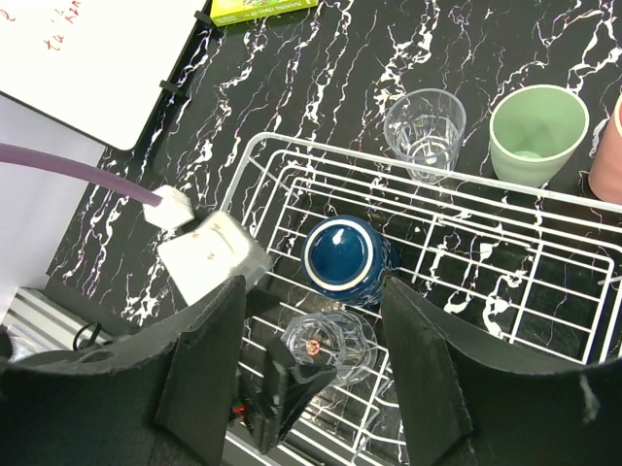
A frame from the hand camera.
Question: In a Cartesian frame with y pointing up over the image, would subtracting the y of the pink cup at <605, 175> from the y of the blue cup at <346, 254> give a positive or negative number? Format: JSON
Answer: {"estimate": "negative"}

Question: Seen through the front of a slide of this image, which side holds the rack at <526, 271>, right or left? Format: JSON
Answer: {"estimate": "right"}

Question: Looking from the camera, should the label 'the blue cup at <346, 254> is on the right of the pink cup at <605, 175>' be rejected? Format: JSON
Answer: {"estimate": "yes"}

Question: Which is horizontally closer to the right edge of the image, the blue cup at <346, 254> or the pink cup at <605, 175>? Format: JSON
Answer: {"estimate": "the pink cup"}

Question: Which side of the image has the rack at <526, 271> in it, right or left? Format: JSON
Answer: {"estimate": "right"}

